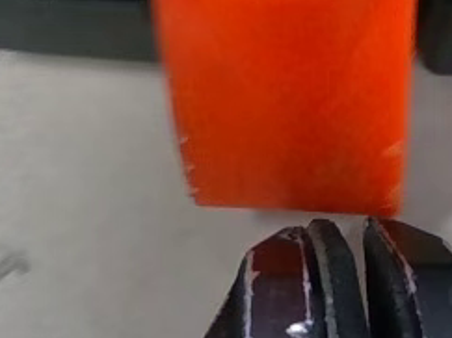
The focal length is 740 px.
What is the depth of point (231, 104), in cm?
7.9
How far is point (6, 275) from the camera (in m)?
0.104
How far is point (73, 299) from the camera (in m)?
0.102
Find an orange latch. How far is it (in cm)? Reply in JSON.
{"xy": [281, 56], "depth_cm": 7.4}
